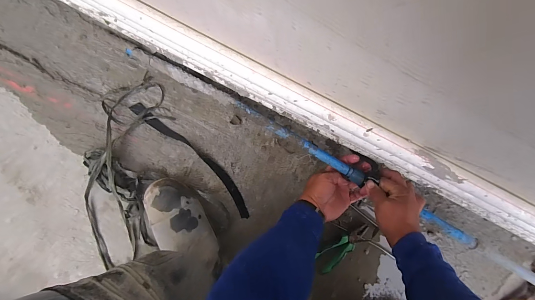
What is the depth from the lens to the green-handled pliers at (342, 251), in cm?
64.7
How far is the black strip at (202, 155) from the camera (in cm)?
61.6
